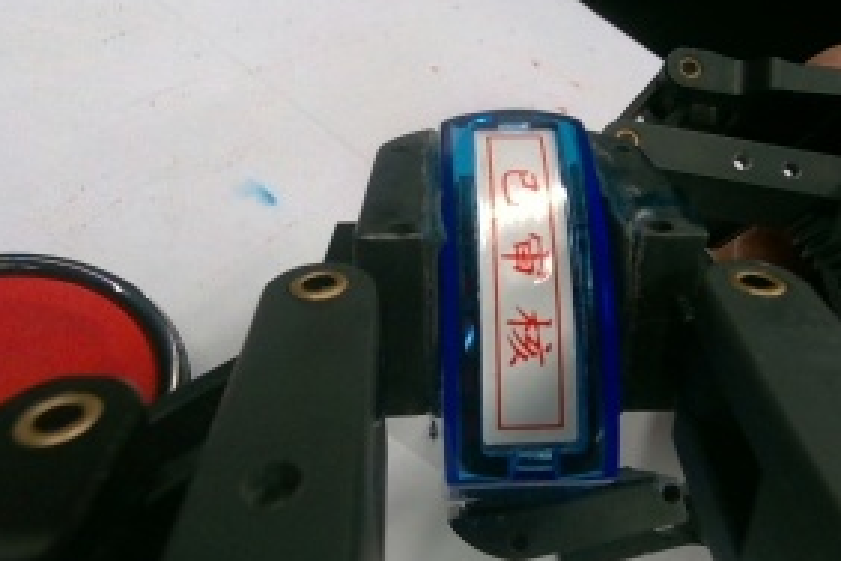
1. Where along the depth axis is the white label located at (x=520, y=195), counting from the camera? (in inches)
3.8
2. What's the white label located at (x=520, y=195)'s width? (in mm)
12
